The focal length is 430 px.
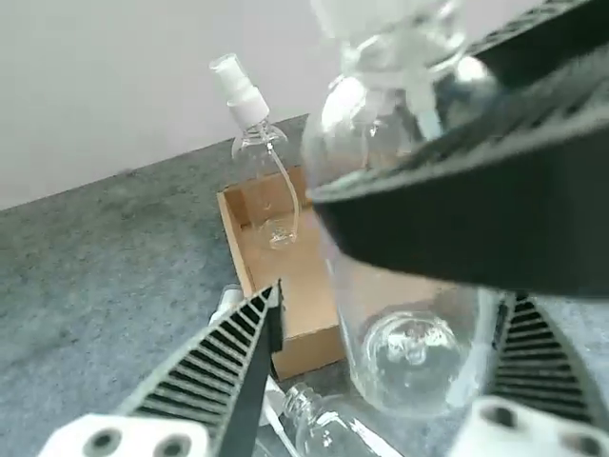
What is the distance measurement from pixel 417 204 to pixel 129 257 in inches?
13.09

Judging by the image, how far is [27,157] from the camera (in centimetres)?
41.3

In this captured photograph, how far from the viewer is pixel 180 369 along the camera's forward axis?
0.09 metres

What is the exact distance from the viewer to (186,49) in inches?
15.64

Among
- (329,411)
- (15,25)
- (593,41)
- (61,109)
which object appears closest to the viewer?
(593,41)

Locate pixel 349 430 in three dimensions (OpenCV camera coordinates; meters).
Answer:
(0.024, 0.109, 0.231)

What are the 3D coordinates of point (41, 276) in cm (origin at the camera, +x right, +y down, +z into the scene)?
(-21.2, 3.9, 34.8)

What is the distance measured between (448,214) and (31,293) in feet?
1.20

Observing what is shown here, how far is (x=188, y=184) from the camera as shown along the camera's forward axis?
0.42 meters

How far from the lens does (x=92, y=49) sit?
0.37 metres

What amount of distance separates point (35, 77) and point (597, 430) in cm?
44.5

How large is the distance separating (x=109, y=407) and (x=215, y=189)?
0.21 meters

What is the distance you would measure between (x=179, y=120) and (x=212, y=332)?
1.232 feet

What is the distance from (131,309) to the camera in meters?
0.31

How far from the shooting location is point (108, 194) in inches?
16.61

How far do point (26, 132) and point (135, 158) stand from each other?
97mm

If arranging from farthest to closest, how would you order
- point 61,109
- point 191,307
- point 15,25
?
point 61,109, point 15,25, point 191,307

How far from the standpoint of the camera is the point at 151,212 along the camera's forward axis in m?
0.39

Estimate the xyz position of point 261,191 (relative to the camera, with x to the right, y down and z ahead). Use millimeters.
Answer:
(-34, -28, 338)

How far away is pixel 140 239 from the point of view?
36.5 centimetres

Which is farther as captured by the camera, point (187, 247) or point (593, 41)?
point (187, 247)

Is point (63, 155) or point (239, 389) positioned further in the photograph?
point (63, 155)
